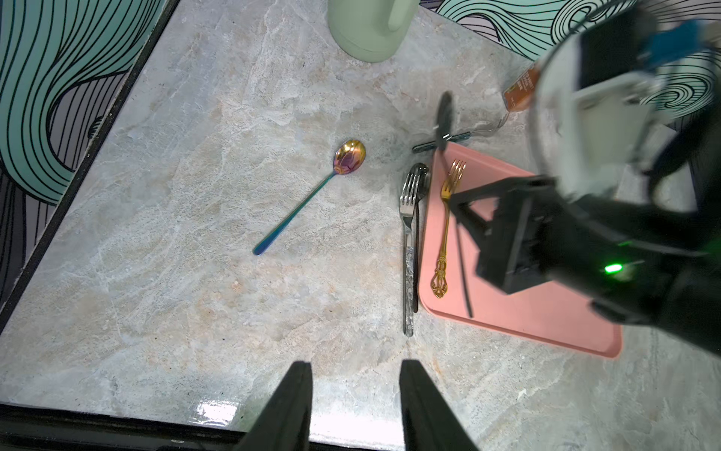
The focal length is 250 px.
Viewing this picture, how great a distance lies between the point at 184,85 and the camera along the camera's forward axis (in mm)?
349

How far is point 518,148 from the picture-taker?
0.47 m

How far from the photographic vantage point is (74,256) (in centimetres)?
27.6

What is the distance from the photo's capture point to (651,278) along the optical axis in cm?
13.1

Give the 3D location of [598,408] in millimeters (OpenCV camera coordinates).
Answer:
(372, 261, 386)

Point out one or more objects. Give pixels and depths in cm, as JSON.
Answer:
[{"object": "orange spice jar", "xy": [521, 87], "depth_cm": 46.5}]

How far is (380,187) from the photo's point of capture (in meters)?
0.38

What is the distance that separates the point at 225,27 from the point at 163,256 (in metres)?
0.33

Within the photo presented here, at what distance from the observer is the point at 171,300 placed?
0.29 metres

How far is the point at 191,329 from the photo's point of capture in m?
0.28

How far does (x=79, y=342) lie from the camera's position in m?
0.26

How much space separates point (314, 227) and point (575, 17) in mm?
628

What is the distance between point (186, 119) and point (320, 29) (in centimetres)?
25.7

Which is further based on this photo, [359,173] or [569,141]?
[359,173]

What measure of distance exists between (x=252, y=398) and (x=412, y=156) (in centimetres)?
37.5

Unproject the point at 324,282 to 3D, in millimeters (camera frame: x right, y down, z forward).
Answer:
(-43, 68, 331)

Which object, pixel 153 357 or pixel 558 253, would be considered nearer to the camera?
pixel 558 253
